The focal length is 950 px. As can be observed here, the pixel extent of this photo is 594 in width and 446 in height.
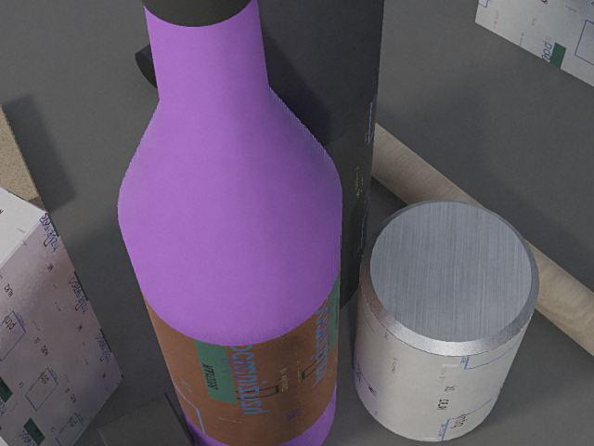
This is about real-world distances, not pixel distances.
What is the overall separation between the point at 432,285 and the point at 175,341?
0.109 m

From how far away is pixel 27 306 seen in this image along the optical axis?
14.57 inches

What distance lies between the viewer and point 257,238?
291mm

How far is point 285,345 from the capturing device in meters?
0.342

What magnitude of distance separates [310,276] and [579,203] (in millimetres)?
274

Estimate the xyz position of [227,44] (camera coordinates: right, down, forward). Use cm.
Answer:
(-1.7, -4.5, 23.9)

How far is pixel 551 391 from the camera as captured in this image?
1.572 feet

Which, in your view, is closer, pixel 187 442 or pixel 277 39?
pixel 277 39

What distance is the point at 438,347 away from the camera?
376 millimetres

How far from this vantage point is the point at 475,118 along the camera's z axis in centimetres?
57.1

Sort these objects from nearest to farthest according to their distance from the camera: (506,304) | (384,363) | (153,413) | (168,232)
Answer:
(168,232), (506,304), (384,363), (153,413)

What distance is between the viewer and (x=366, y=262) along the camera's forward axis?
0.397 meters

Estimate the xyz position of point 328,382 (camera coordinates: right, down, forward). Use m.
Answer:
(0.013, 0.069, 0.412)

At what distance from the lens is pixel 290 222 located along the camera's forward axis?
0.966 ft

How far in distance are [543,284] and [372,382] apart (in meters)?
0.110

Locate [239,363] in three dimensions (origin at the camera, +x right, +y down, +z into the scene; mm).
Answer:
(-21, 51, 346)

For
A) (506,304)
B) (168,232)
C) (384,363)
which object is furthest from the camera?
(384,363)

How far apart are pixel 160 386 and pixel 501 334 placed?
0.190m

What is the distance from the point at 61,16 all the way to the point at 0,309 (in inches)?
12.58

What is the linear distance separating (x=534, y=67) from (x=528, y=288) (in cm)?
24.5

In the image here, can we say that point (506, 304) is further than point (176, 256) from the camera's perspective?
Yes

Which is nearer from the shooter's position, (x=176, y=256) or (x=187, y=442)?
(x=176, y=256)

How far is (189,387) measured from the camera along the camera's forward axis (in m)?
0.385
